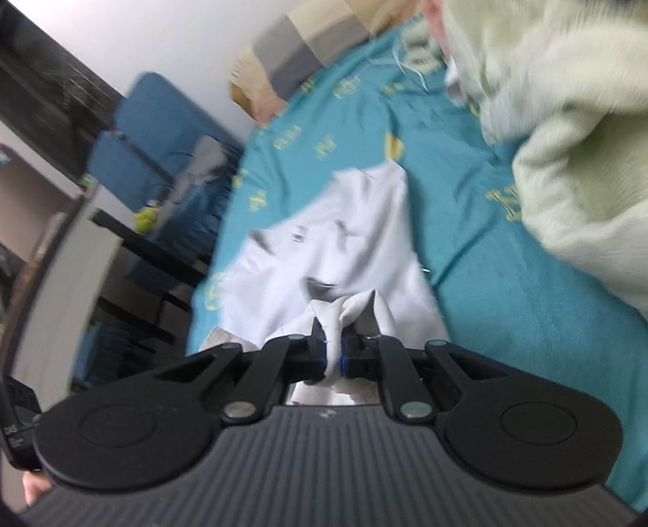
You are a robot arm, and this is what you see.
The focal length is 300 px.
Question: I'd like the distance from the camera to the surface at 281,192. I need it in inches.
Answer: The camera is 21.7 inches from the surface at 281,192.

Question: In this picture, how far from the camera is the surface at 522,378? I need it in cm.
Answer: 6.1 centimetres or so.

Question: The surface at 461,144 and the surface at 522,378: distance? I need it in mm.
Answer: Estimated: 343 millimetres.

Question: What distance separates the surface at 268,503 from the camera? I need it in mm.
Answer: That's 33 millimetres.

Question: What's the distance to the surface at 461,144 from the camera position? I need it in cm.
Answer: Close to 33.7 centimetres.

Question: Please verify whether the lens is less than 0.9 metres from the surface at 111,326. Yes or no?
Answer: no

